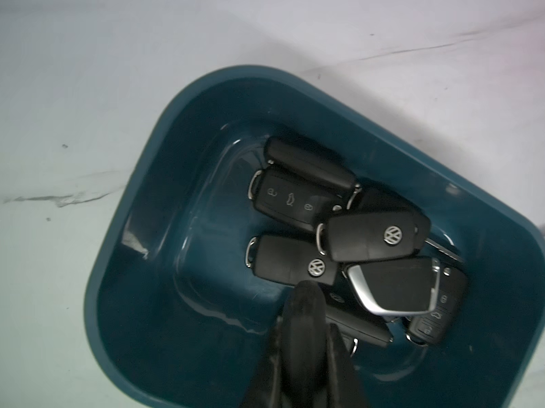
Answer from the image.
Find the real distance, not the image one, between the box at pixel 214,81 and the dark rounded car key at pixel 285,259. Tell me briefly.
4.2 inches
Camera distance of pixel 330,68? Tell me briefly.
6.6 inches or so.
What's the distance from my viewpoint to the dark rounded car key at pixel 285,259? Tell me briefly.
6.2 inches or so.
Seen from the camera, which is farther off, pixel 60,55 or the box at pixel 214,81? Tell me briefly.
It's pixel 60,55.
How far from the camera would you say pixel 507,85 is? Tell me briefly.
It's about 6.7 inches away.
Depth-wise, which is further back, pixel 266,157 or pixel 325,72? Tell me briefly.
Pixel 325,72.
